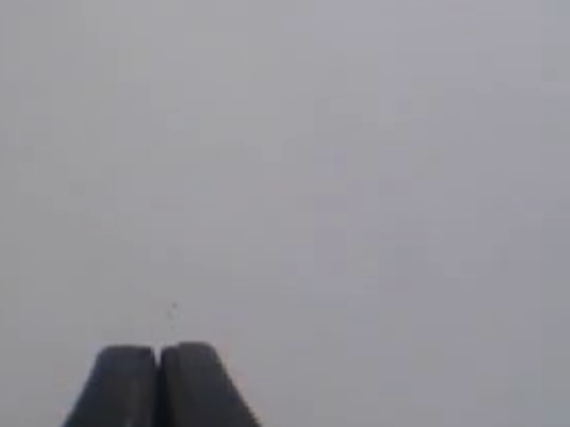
Question: 320 mm: is the spot at pixel (133, 100) farther than that from the camera?
Answer: Yes

Question: From the camera's point of view, is the spot at pixel (430, 373) more than 850 mm away?
Answer: No

Question: Quick sanity check: the spot at pixel (308, 348) more than 380 mm out from the camera?
Answer: Yes

Question: Report the point-to-point distance between the spot at pixel (275, 293) and the spot at pixel (186, 328). (in millimeters)
Answer: approx 59 mm

Question: In this picture, how far from the camera is the spot at pixel (275, 293) (millimeters)?
Answer: That's 622 mm.

Question: camera to the spot at pixel (454, 383) distance pls
(in millimeters)
Answer: Estimated at 622 mm.

Question: Let me know the depth of the spot at pixel (560, 399). (in millimeters)
Answer: Around 622 mm.

